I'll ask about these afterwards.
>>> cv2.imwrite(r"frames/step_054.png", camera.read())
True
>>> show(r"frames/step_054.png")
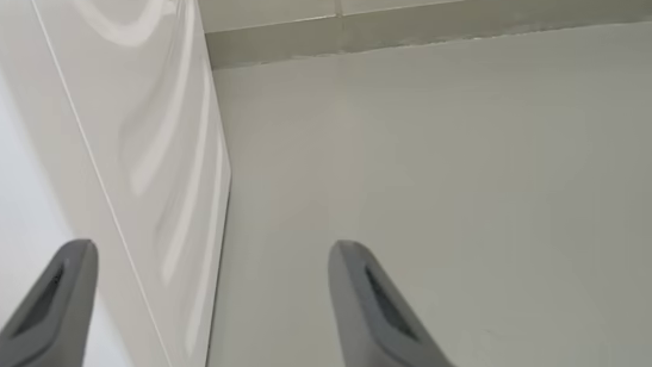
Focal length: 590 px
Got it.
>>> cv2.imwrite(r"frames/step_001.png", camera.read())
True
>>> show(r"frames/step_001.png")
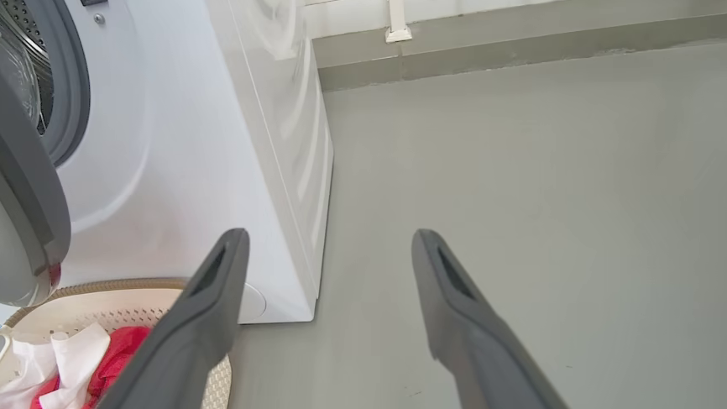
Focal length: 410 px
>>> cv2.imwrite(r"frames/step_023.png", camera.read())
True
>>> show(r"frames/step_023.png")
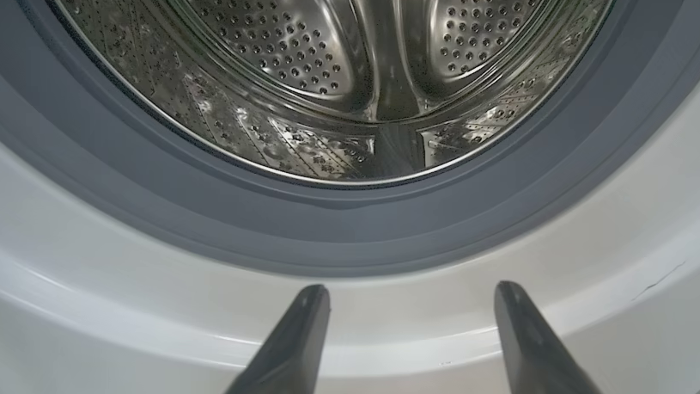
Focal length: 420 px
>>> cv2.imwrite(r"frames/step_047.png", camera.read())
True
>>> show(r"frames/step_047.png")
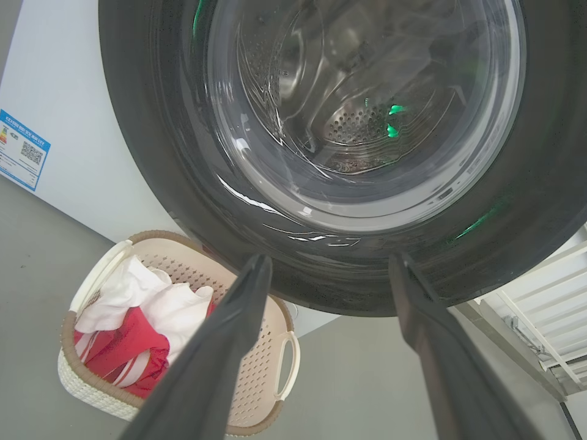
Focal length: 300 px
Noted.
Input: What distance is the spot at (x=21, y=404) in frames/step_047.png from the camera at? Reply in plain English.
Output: The spot at (x=21, y=404) in frames/step_047.png sits about 39.0cm away.
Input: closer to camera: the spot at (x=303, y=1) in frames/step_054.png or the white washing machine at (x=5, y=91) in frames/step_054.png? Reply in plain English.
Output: The white washing machine at (x=5, y=91) in frames/step_054.png is the nearer one.
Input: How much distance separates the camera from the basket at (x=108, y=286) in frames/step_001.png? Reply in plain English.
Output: Looks like 56.7cm.
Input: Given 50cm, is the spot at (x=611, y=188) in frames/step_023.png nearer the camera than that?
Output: yes
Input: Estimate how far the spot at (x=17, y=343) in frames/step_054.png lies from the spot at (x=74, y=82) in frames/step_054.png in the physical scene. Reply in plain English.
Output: Somewhere around 29.3cm.
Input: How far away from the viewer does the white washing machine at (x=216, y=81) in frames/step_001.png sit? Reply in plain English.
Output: Around 38.0cm.
